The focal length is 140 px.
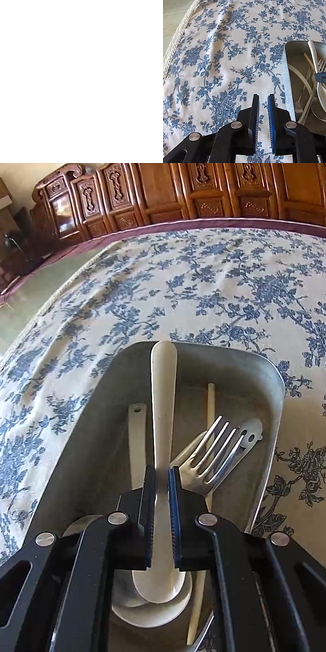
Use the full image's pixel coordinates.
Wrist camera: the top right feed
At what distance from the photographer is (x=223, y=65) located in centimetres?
32.6

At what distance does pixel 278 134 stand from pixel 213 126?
207 millimetres

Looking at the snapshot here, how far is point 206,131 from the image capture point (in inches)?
9.95

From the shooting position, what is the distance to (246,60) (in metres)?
0.33

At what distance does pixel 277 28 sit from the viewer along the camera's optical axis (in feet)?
1.25

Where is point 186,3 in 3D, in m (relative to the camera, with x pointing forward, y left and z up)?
(0.496, 0.275, 0.331)

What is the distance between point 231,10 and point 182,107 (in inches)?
14.18

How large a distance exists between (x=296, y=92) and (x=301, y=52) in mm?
105

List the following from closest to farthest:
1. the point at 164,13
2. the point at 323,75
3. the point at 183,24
the point at 323,75, the point at 183,24, the point at 164,13

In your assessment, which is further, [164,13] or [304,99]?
[164,13]

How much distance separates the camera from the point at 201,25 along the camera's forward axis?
0.41m

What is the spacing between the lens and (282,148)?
6.6cm

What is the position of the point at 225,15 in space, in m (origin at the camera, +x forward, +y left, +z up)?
(0.415, 0.068, 0.215)

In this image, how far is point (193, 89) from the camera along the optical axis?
0.984 ft

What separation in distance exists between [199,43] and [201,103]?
17.9cm

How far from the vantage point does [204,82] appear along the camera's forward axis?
0.31 m

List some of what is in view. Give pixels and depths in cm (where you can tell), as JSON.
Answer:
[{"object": "tray", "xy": [287, 73]}, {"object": "cream spoon", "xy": [323, 93], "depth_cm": 24.1}]

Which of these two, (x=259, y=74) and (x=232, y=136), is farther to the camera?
(x=259, y=74)
